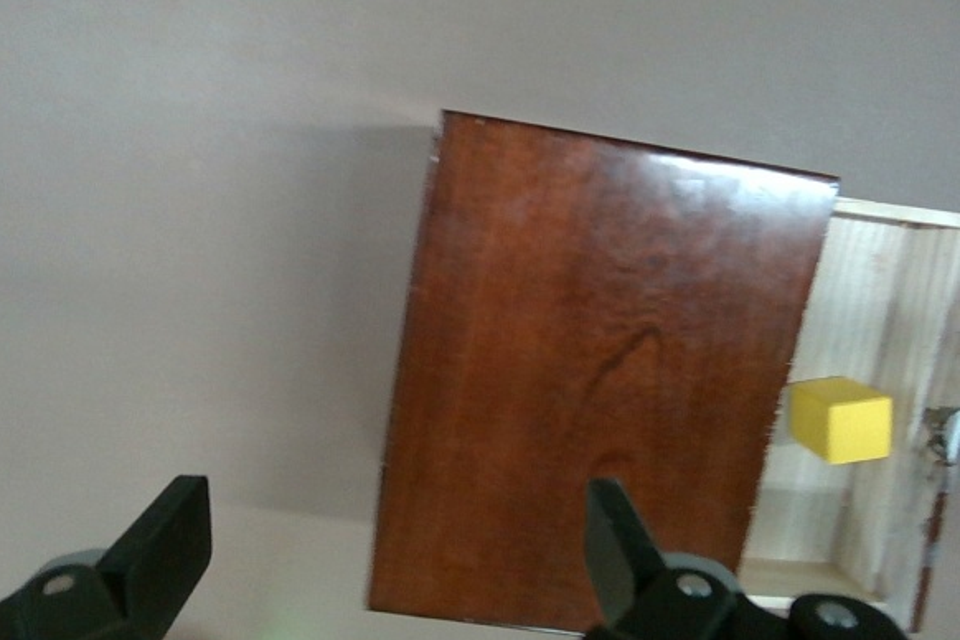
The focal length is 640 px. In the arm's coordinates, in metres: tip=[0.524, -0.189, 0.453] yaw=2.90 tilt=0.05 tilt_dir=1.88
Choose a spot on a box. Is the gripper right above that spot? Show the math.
Box: pixel (596, 378)
Where the gripper would land: (411, 316)
Gap right in the picture ≈ 0.120 m
Gap up in the picture ≈ -0.045 m
Picture right, in the arm's axes = (cos(yaw), sin(yaw)) = (cos(2.90), sin(2.90)) = (-0.971, 0.239)
Picture up, in the arm's axes = (-sin(yaw), cos(yaw)) = (-0.239, -0.971)
Move = gap right × picture right + gap up × picture up = 0.120 × (-0.971, 0.239) + (-0.045) × (-0.239, -0.971) = (-0.106, 0.072) m
Target = tip + move = (0.524, -0.189) + (-0.106, 0.072) = (0.418, -0.117) m
Distance to move = √((-0.106)² + 0.072²) = 0.128 m
Lined up (within 0.02 m)? 0.128 ≥ 0.02, so no
